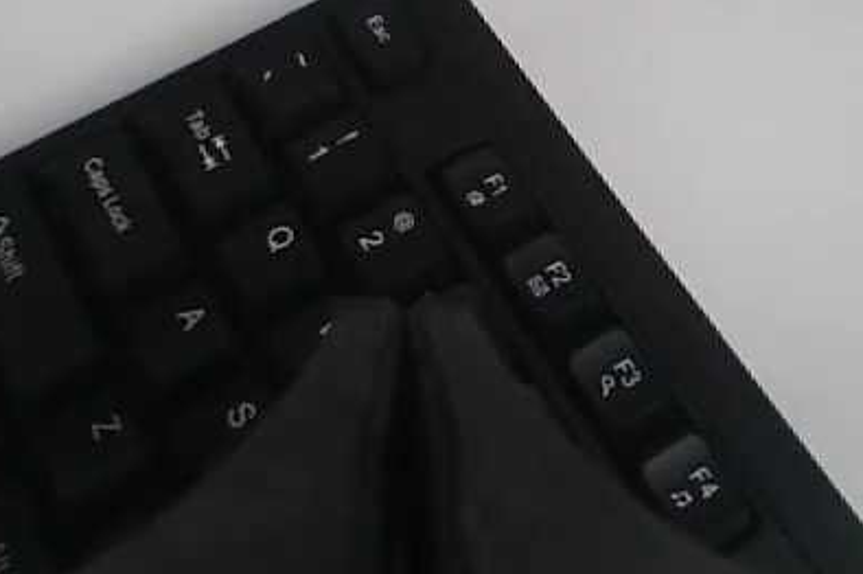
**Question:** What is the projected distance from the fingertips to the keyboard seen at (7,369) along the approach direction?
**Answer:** About 4.9 centimetres.

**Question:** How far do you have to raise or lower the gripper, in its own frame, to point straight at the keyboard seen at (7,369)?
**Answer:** The gripper should go 2.3 centimetres down.

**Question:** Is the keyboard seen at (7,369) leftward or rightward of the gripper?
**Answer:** Left, as far as I can tell.

